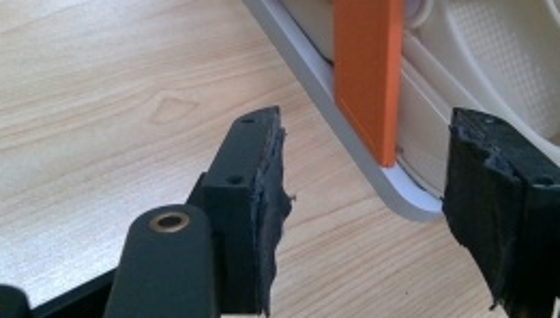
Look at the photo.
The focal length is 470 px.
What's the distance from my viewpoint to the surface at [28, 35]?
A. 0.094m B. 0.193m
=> B
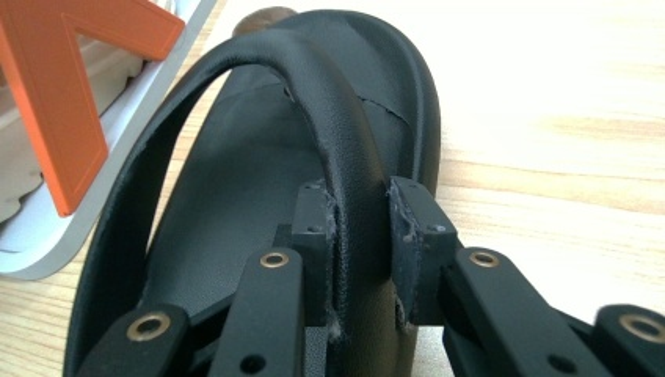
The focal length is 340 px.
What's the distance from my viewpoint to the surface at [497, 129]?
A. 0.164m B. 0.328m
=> A
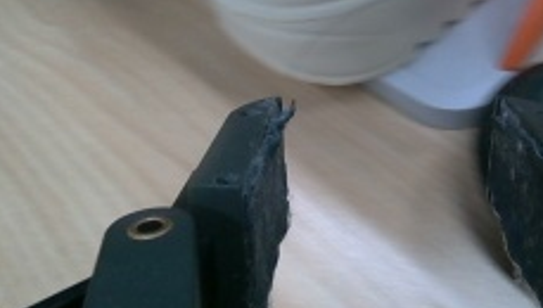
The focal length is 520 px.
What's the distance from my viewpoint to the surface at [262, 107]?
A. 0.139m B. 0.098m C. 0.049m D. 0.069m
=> B
